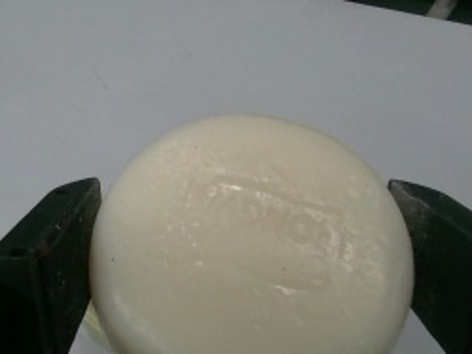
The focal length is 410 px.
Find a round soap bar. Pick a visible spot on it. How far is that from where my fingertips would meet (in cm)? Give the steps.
Where the fingertips would meet: at (240, 222), depth ≈ 11.2 cm
Round soap bar: at (251, 252), depth ≈ 7.9 cm
Ahead = object depth − fingertip depth = 7.9 − 11.2 = -3.3 cm
Right of the fingertips ≈ 0.0 cm
Down from the fingertips ≈ 0.3 cm
Straight-line distance = √(ahead² + right² + down²) = √((-3.3)² + 0.0² + 0.3²) = 3.3 cm
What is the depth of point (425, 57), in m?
0.297
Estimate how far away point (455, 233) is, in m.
0.078
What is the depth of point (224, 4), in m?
0.374
